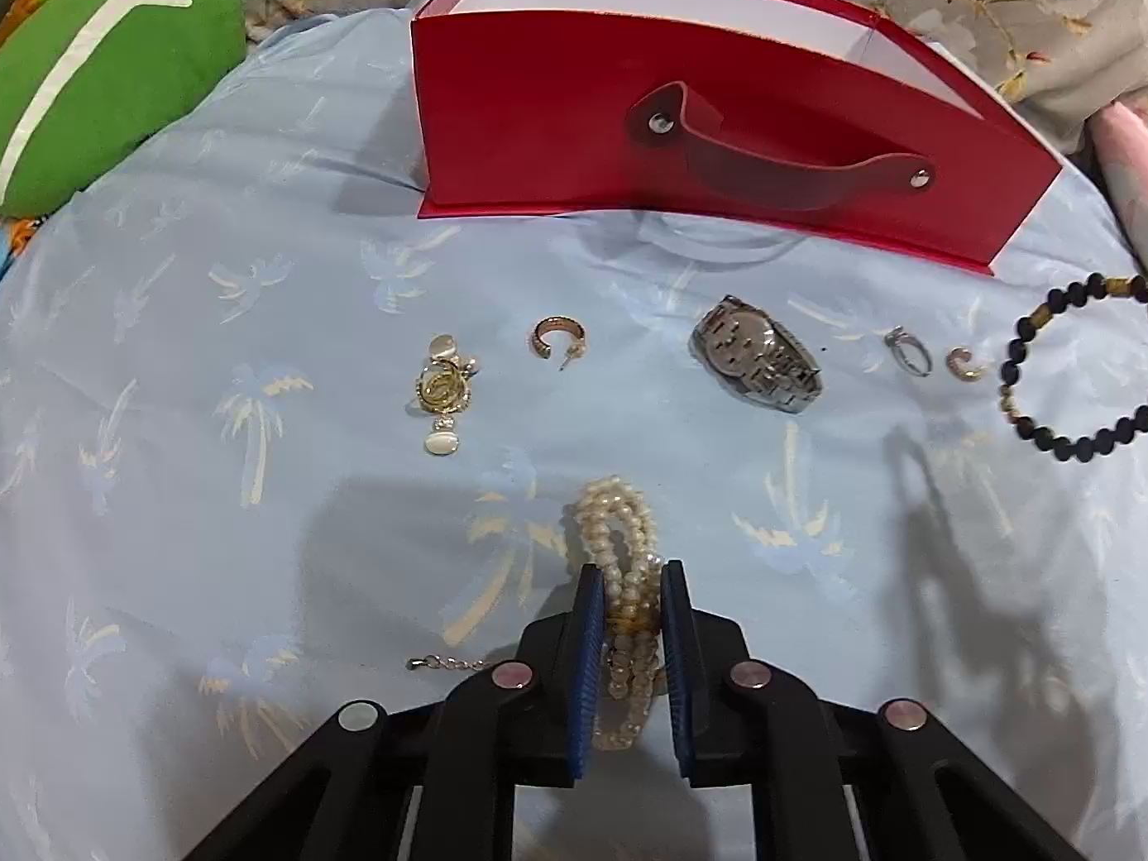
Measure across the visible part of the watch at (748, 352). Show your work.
Real size: about 4.7 cm
Endpoints: (705, 315), (808, 404)
Size in the image = sqrt((808 - 705)^2 + (404 - 315)^2) = 136 px
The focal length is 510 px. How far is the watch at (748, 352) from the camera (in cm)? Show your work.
Depth = focal length * real size / size in the image = 510 * 4.7 / 136 = 17.6 cm
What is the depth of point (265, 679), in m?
0.103
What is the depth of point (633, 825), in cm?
10.2
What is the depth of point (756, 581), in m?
0.139
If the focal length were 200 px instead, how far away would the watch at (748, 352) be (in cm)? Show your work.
Depth = focal length * real size / size in the image = 200 * 4.7 / 136 = 6.9 cm
